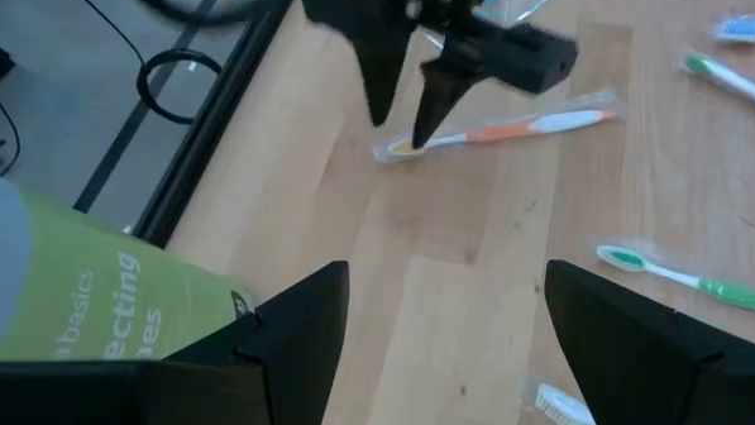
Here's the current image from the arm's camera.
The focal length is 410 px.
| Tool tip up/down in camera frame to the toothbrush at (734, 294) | down |
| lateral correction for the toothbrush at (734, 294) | right by 0.20 meters |
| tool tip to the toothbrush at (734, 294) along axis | 0.13 meters |
